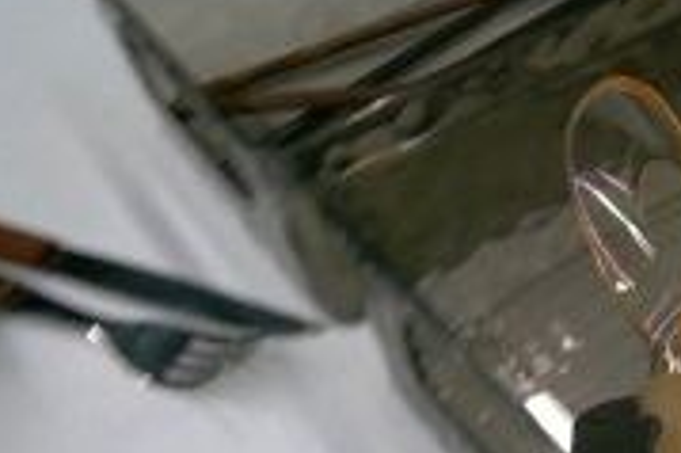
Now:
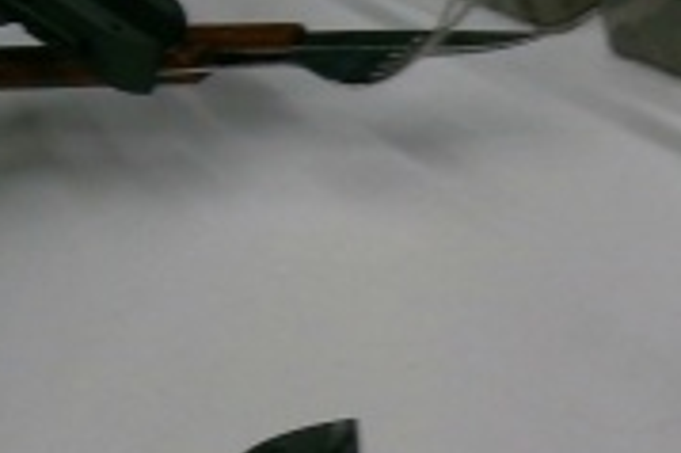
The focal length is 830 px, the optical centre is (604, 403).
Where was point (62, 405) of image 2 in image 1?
out of view
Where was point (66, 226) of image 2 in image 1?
out of view
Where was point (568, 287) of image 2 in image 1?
out of view
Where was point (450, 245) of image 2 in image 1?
out of view
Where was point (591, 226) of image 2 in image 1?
out of view
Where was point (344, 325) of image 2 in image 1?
out of view
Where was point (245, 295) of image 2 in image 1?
out of view
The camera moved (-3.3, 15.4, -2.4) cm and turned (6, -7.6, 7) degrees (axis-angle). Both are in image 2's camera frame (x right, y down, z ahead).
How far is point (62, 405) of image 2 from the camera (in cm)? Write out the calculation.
Match in image 1: out of view, so can't triangulate
Estimated depth ~ 23.5 cm
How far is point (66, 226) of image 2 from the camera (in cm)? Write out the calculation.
Match in image 1: out of view, so can't triangulate
Estimated depth ~ 29.7 cm
